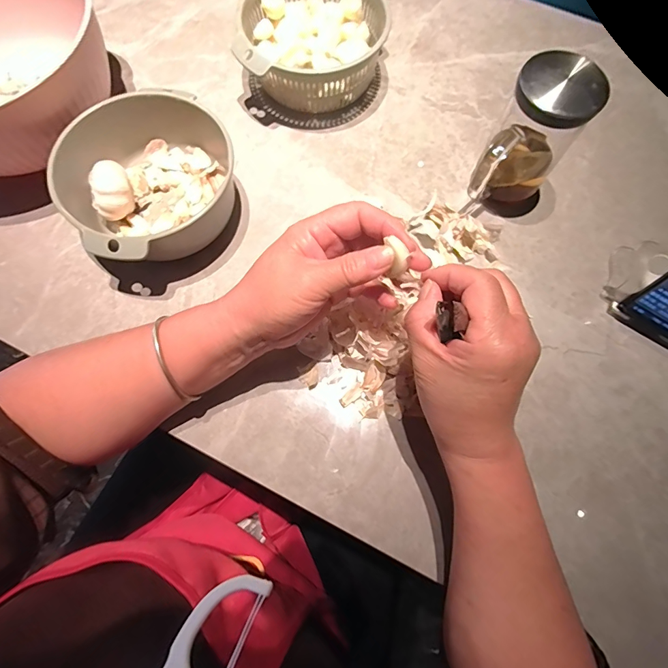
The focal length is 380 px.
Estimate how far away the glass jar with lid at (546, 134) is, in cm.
36.4
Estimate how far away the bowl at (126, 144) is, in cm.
38.4
